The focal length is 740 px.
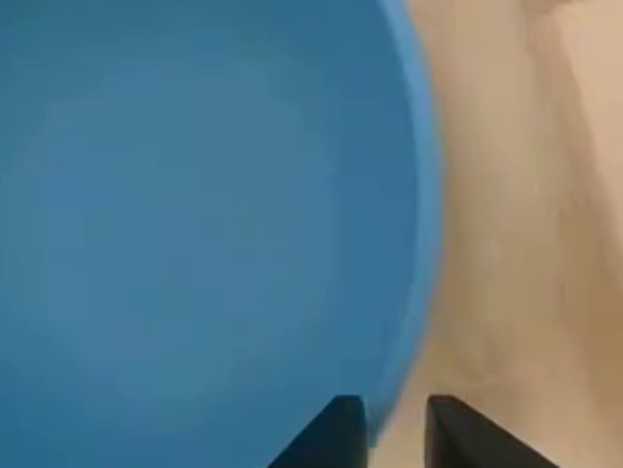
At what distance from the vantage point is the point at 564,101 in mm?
167

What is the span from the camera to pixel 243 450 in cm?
15.6

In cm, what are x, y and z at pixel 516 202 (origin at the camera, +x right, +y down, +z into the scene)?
(4.7, -0.7, 16.9)

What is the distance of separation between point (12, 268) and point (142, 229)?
3.4 centimetres

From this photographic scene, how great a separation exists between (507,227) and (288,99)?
0.057 m

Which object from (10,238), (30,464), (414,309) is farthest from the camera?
(10,238)

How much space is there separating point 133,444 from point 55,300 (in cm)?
4.1

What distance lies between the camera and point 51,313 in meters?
0.180

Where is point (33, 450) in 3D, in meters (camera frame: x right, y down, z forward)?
(-0.062, 0.049, 0.164)

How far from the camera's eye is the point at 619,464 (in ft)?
0.527

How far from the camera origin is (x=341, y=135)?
0.511 ft

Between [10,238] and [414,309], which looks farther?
[10,238]

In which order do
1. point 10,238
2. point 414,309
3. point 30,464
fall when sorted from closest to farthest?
point 414,309 < point 30,464 < point 10,238

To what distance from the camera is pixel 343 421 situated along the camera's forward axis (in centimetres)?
9.4

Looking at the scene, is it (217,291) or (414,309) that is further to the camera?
(217,291)

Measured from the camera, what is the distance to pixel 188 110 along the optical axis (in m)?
0.174

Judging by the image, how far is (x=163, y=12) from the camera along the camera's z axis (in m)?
0.168

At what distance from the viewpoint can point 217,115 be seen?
0.563 feet

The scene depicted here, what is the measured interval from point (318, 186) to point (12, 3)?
3.15 inches

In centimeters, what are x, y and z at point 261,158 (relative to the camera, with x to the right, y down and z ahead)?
(-1.1, -1.6, 16.9)

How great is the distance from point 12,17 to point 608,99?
13.4 cm

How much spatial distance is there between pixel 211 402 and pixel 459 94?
91 mm
